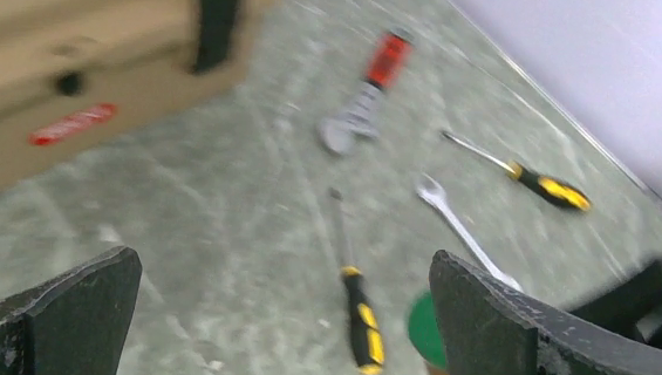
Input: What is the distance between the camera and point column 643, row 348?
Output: 8.3 cm
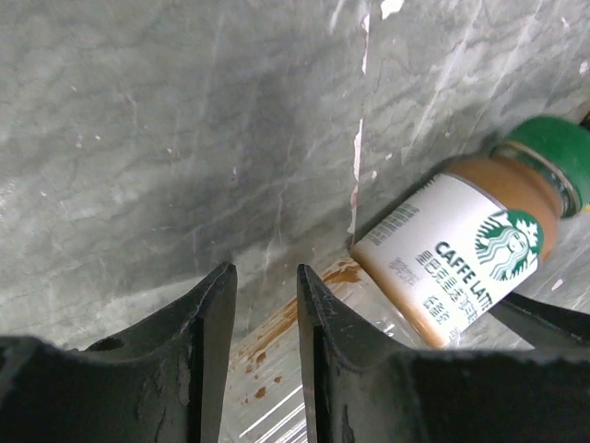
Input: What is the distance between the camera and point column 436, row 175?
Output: 17.0 cm
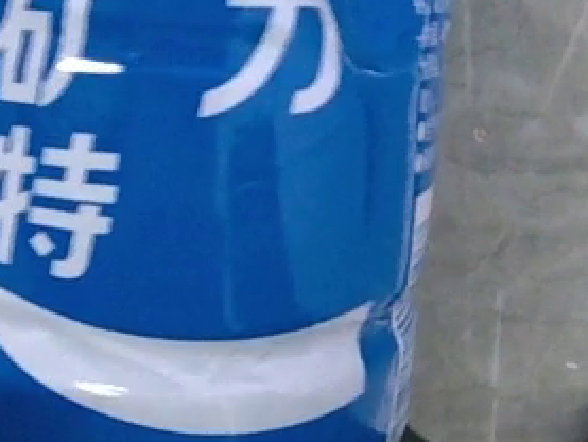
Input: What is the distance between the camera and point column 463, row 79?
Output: 13.6 cm
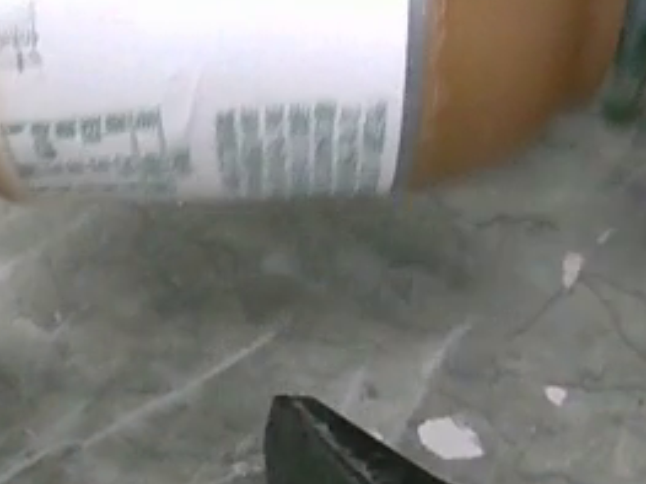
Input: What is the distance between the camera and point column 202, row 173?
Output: 11.5 cm
